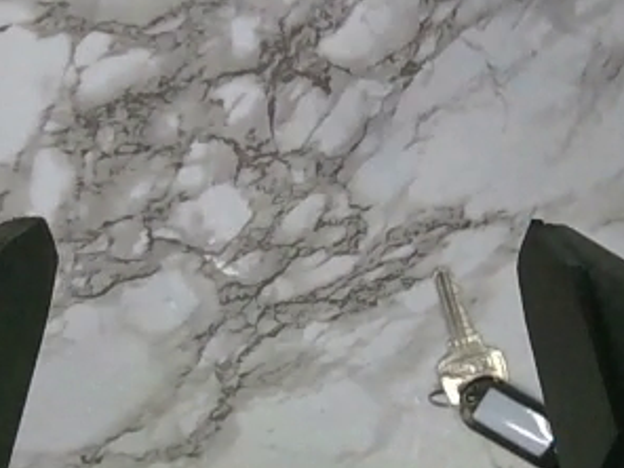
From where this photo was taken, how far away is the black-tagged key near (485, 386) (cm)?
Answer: It's about 31.9 cm away.
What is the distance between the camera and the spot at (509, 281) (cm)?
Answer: Maybe 31.0 cm.
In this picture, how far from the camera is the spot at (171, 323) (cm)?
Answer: Roughly 33.6 cm from the viewpoint.
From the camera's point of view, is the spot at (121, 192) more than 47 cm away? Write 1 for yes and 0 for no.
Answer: 0
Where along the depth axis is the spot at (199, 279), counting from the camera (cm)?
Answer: I'd estimate 33.0 cm.
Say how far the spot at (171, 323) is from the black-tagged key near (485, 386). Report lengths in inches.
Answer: Best guess: 4.9 in.
